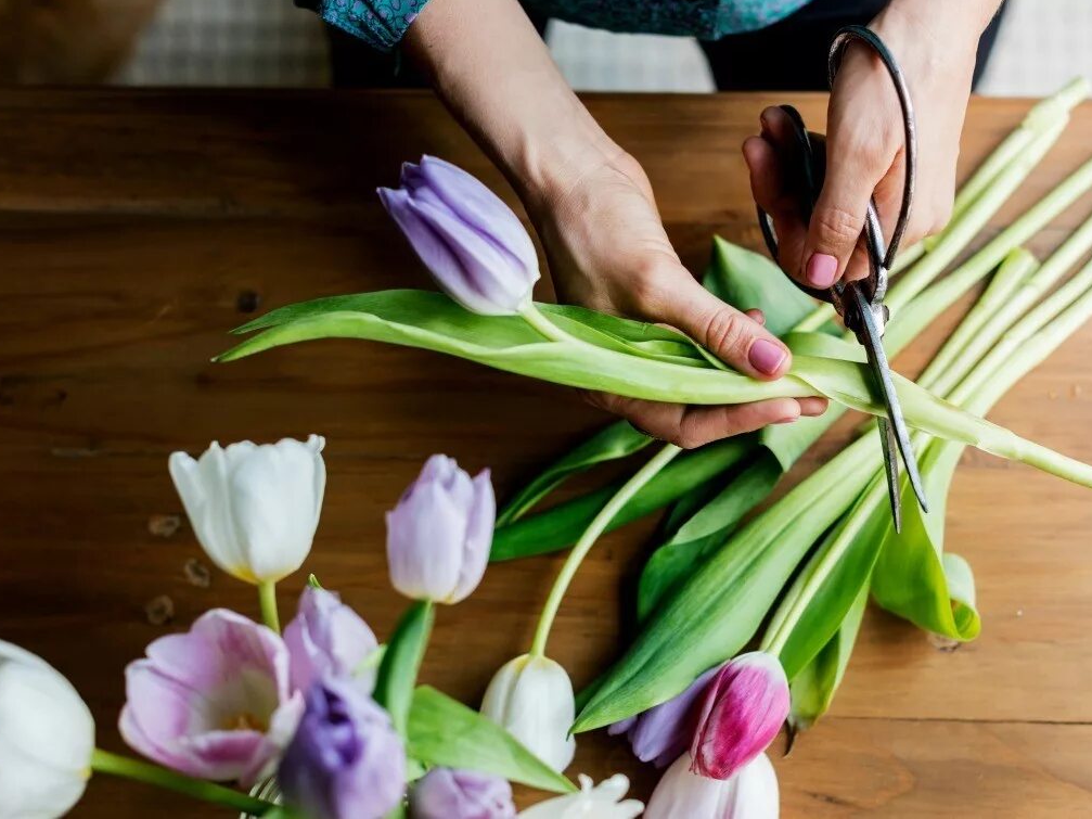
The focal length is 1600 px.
Operator: Tell me how far it is between the surface at x=523, y=105 and the tulip leaf at x=641, y=503. Report lengths in cm.
Robot: 18.4 centimetres
Operator: Estimate how far from the lens the pale green stem at x=1030, y=216 is. Report lengths in cm.
Robot: 77.8 centimetres
Operator: What's the depth of the tulip leaf at x=641, y=503 in this frame in cm?
Robot: 72.3 centimetres
Operator: What's the distance to the surface at x=218, y=230 from the camera position in cm?
Robot: 79.4 centimetres
Operator: Find out if the scissors is farther than 100 centimetres from the camera
Reply YES or NO.
Robot: NO
